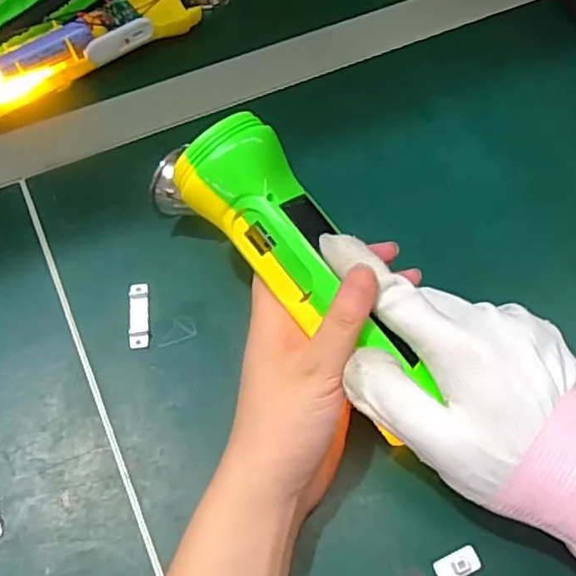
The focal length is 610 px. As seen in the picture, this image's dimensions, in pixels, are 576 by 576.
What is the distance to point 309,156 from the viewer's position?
1.232 ft

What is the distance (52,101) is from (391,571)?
14.29 inches

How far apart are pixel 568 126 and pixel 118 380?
0.33 metres

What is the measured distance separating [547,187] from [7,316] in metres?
0.33

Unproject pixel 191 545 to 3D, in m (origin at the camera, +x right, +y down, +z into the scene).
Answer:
(-0.038, 0.100, 0.244)

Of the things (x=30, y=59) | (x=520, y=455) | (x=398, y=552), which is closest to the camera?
(x=520, y=455)

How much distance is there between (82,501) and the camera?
29.2 centimetres

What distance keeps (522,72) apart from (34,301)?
1.163 ft

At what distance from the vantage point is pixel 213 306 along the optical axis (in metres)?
0.34

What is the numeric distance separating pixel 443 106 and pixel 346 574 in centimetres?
28.7

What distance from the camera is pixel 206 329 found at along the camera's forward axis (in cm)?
33.3

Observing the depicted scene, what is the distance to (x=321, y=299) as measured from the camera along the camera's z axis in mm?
267

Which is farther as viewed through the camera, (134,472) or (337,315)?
(134,472)

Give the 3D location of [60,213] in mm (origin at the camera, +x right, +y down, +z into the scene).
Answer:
(-136, -45, 364)

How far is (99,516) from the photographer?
0.29m

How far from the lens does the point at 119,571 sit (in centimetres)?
28.1

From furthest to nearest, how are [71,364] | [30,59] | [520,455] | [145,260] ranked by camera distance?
[30,59], [145,260], [71,364], [520,455]

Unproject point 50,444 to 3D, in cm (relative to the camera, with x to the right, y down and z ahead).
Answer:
(-11.5, 7.5, 30.3)

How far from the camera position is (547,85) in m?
0.42

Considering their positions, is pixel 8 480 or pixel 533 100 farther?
pixel 533 100

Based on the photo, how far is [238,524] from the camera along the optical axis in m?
0.24

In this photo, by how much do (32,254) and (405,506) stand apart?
0.793 ft

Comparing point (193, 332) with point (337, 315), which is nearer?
point (337, 315)
